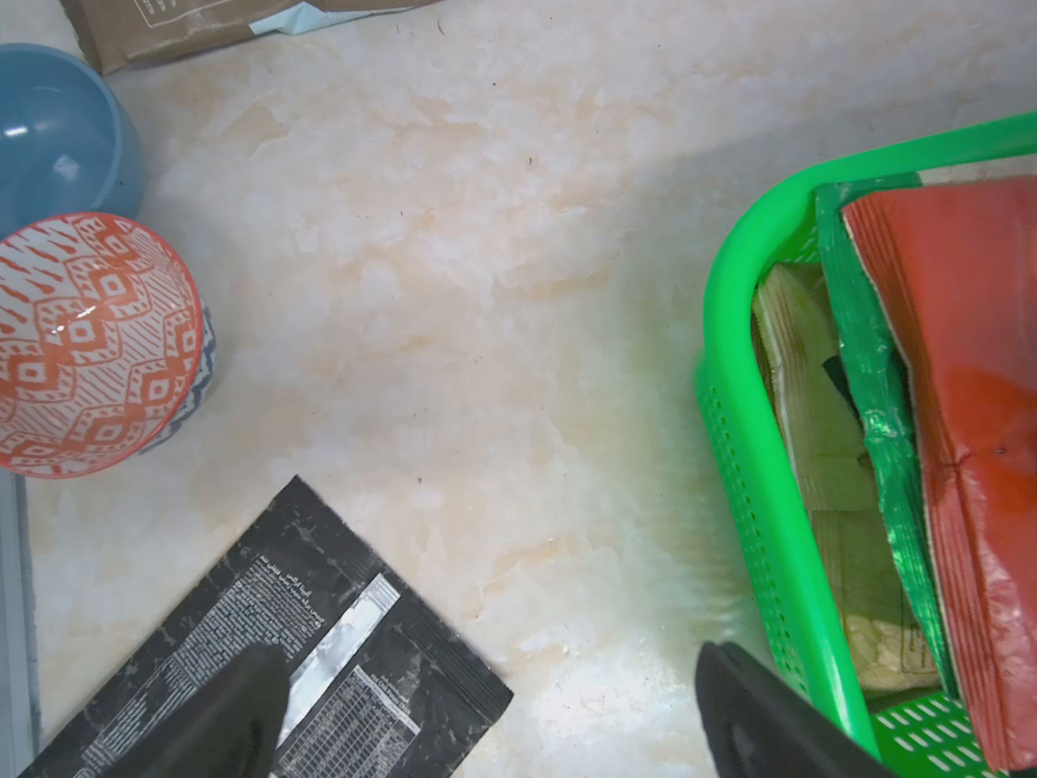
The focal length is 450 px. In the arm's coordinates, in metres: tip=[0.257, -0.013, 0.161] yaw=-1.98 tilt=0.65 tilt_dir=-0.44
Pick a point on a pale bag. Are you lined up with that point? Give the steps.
Pale bag: pixel (814, 392)
Going straight down, the gripper lands at: (470, 554)
Gap right in the picture: about 0.153 m
Gap up in the picture: about 0.071 m
Picture right, in the arm's axes = (cos(yaw), sin(yaw)) = (cos(-1.98), sin(-1.98)) = (-0.398, -0.917)
Picture up, in the arm's axes = (-sin(yaw), cos(yaw)) = (0.917, -0.398)
Move = gap right * picture right + gap up * picture up = 0.153 * (-0.398, -0.917) + 0.071 * (0.917, -0.398) = (0.004, -0.169) m
New position = tip + move = (0.257, -0.013) + (0.004, -0.169) = (0.261, -0.182) m
Length of the move = sqrt(0.004^2 + (-0.169)^2) = 0.169 m
Lined up (within 0.02 m)? 0.169 >= 0.02, so no
